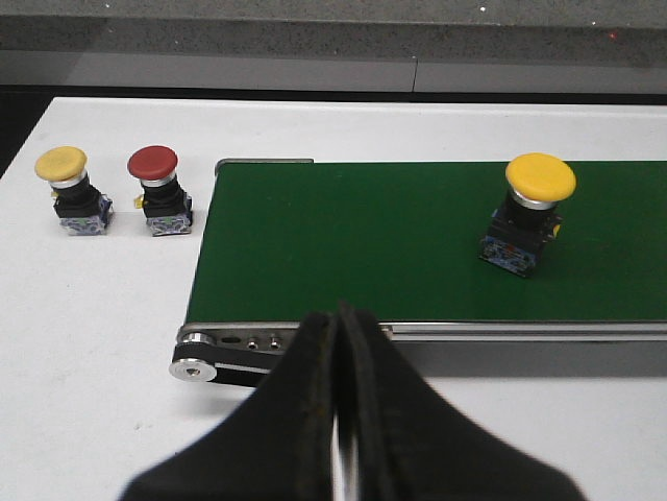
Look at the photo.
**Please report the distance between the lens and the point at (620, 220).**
Around 37.4 cm.

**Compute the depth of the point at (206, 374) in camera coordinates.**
The depth is 30.7 cm.

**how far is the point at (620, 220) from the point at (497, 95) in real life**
Estimated: 26.5 cm.

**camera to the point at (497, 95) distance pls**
59.4 cm.

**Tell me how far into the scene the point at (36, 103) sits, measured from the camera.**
Its depth is about 58.9 cm.

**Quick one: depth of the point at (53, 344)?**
Estimated at 38.1 cm.

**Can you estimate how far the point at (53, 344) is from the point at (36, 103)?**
33.4 cm

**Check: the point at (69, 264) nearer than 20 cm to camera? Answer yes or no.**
No

